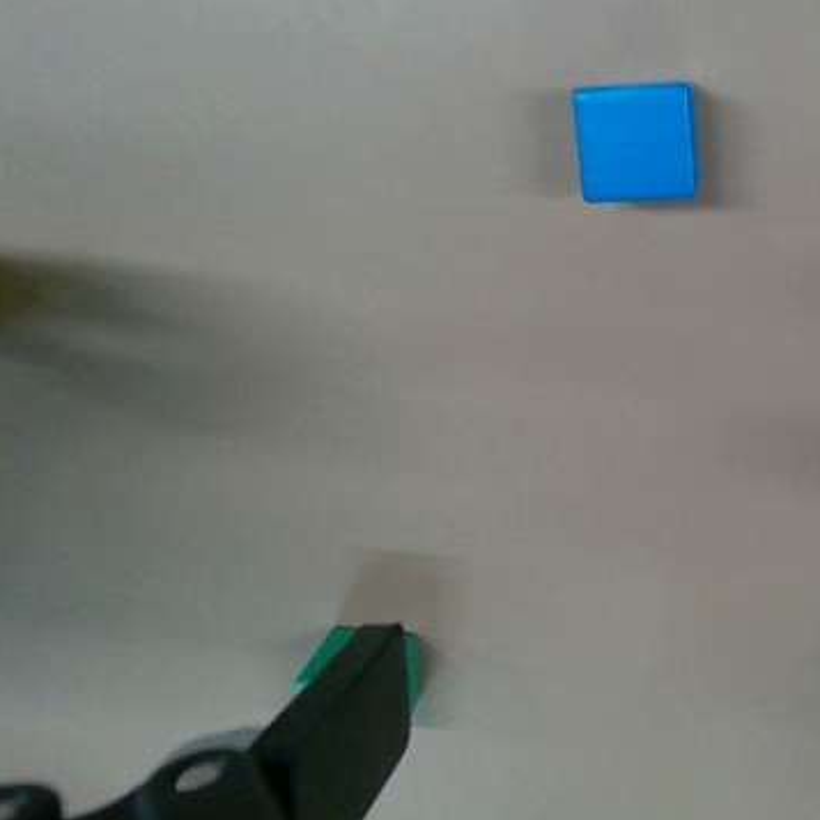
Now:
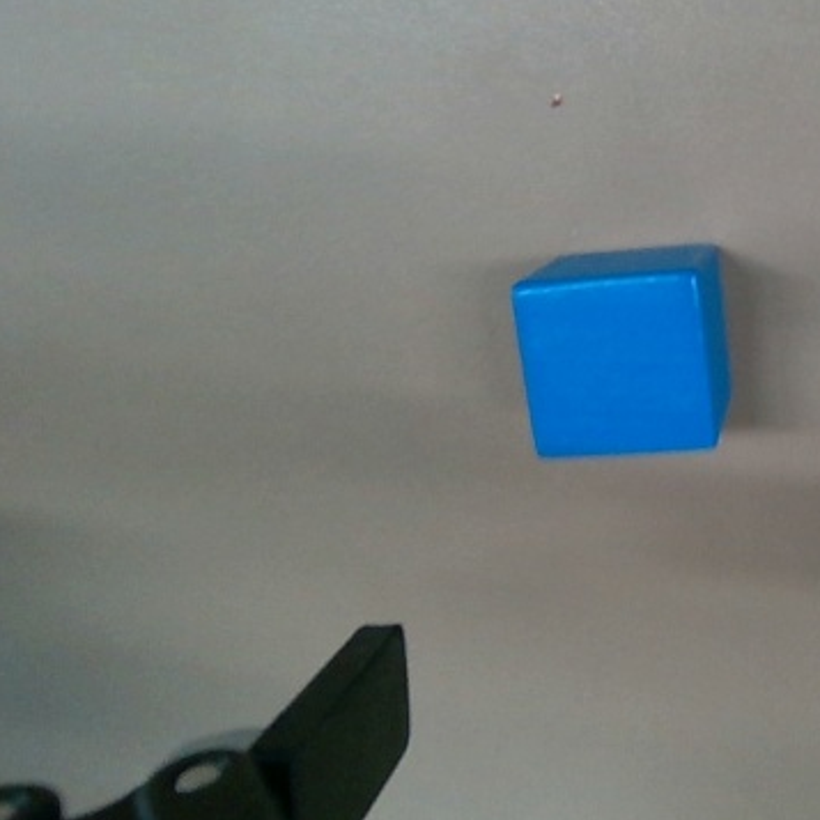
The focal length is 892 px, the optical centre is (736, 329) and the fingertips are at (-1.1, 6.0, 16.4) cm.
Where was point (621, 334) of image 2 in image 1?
[640, 122]
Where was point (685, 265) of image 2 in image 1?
[679, 84]
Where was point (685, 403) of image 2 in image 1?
[676, 166]
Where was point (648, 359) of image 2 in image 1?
[656, 138]
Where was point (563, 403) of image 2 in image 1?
[602, 164]
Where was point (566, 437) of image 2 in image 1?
[602, 186]
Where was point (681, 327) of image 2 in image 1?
[675, 119]
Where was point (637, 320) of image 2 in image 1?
[650, 113]
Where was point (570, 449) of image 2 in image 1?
[605, 196]
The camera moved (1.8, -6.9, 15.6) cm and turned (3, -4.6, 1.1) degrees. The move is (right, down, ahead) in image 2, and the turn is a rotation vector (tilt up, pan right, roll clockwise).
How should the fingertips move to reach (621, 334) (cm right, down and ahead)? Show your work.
Match in image 1: (640, 122)
Lens distortion: small
With the camera's turn undone = (640, 122) rotated by (-3, 4.6, -1.1) degrees = (709, 173)
Parallax in y = 173 - 334 = -161 px
Pixels from centre = 173 - 329 = -156 px
Depth = (focal length · move down - pixels from centre · move ahead) / parallax = (892 · (-6.9) - (-156) · 15.6) / (-161) = (-6154.8 - (-2433.6)) / (-161) = -3721.2 / (-161) = 23.1 cm
Right of the camera = (x - centre x) · depth / focal length = (621 - 736) · 23.1 / 892 = -3.0 cm
Down from the camera = (y - centre y) · depth / focal length = (334 - 329) · 23.1 / 892 = 0.1 cm
From the fingertips = (right, down, depth) - fingertips = (-3.0, 0.1, 23.1) - (-1.1, 6.0, 16.4) = (-1.9, -5.9, 6.7) cm
Is that point where the fingertips would close? no
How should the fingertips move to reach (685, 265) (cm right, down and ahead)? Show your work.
Match in image 1: (679, 84)
Lens distortion: small
With the camera's turn undone = (679, 84) rotated by (-3, 4.6, -1.1) degrees = (747, 134)
Parallax in y = 134 - 265 = -131 px
Pixels from centre = 134 - 329 = -195 px
Depth = (focal length · move down - pixels from centre · move ahead) / parallax = (892 · (-6.9) - (-195) · 15.6) / (-131) = (-6154.8 - (-3042)) / (-131) = -3112.8 / (-131) = 23.8 cm
Right of the camera = (x - centre x) · depth / focal length = (685 - 736) · 23.8 / 892 = -1.4 cm
Down from the camera = (y - centre y) · depth / focal length = (265 - 329) · 23.8 / 892 = -1.7 cm
From the fingertips = (right, down, depth) - fingertips = (-1.4, -1.7, 23.8) - (-1.1, 6.0, 16.4) = (-0.3, -7.7, 7.4) cm
Is that point where the fingertips would close? no
